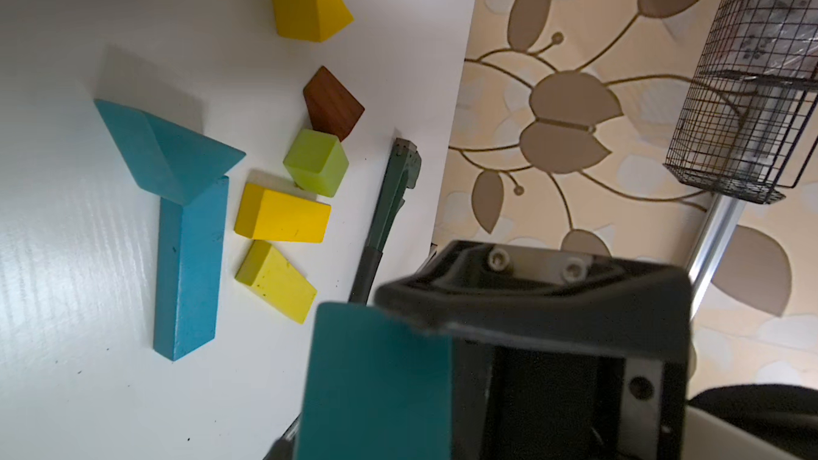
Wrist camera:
Q1. The brown block width, in inches? Number only.
A1. 1.7

Q2. Which is further into the scene, the brown block or the teal wedge?
A2. brown block

Q3. Quick one: depth of the green cube, in inches? Number only.
A3. 10.6

